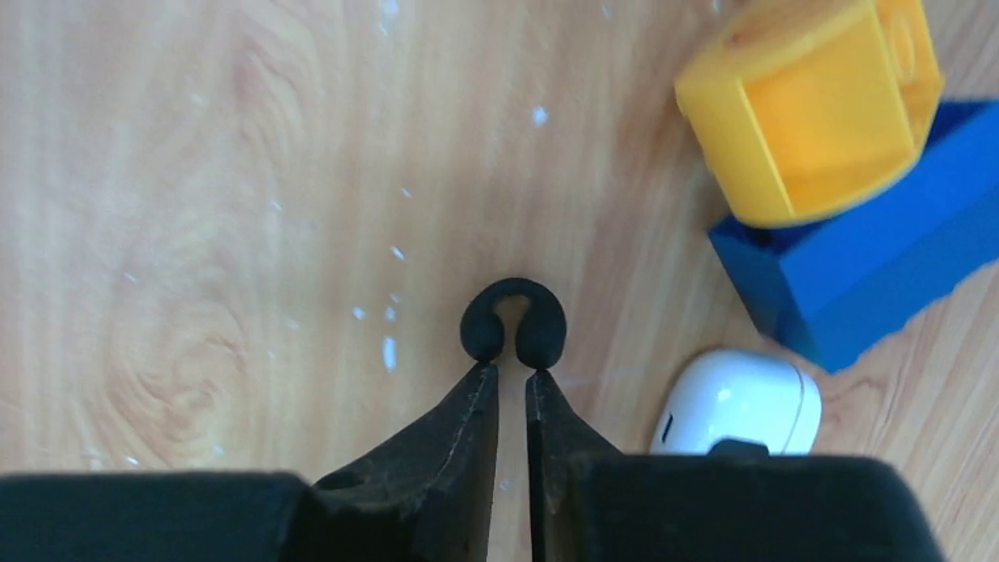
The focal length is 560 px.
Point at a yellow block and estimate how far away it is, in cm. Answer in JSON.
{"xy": [809, 91], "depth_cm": 10.2}
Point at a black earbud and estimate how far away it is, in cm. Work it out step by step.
Pixel: (540, 333)
Opposite edges: (463, 314), (567, 329)
Size in pixels = √((567 - 463)² + (329 - 314)²) = 105 px
True size ≈ 2.8 cm
Distance = focal length · true size / size in pixels = 560 · 2.8 / 105 = 14.9 cm
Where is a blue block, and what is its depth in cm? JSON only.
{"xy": [840, 277], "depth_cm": 13.2}
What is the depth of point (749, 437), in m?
0.151
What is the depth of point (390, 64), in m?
0.123
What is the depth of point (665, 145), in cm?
14.5
